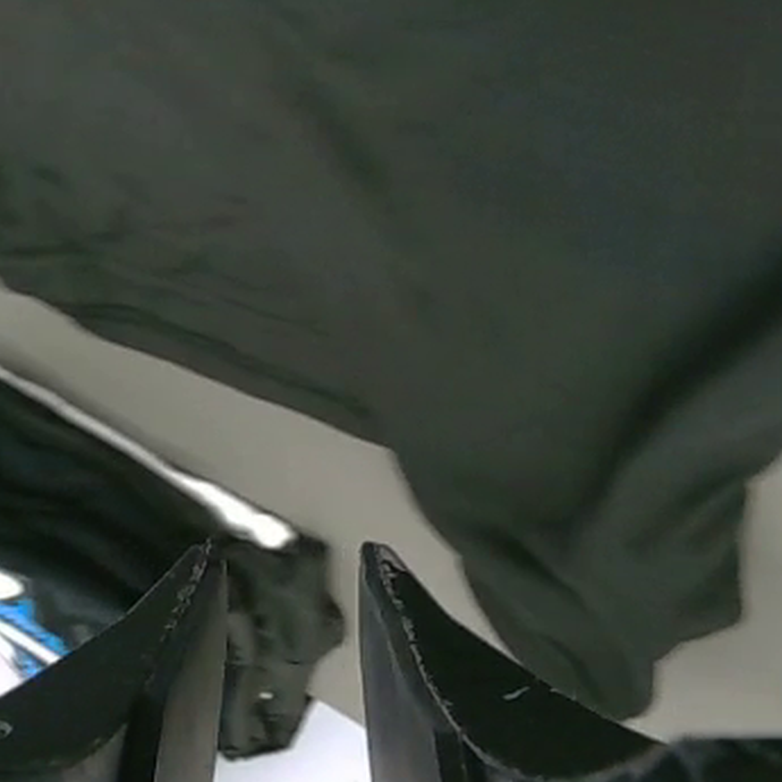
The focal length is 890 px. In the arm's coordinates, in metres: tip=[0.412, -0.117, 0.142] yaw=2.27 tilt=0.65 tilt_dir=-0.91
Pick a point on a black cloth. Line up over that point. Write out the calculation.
Black cloth: at (567, 230)
Going straight down, the gripper lands at: (589, 239)
Error right in the picture ≈ -0.006 m
Error up in the picture ≈ 0.001 m
Picture right, in the arm's axes = (cos(yaw), sin(yaw)) = (cos(2.27), sin(2.27)) = (-0.644, 0.765)
Picture up, in the arm's axes = (-sin(yaw), cos(yaw)) = (-0.765, -0.644)
Move = error right × picture right + error up × picture up = -0.006 × (-0.644, 0.765) + 0.001 × (-0.765, -0.644) = (0.003, -0.005) m
New position = tip + move = (0.412, -0.117) + (0.003, -0.005) = (0.415, -0.122) m
Distance to move = √(0.003² + (-0.005)²) = 0.006 m
Already lined up (within 0.02 m)? 0.006 < 0.02, so yes
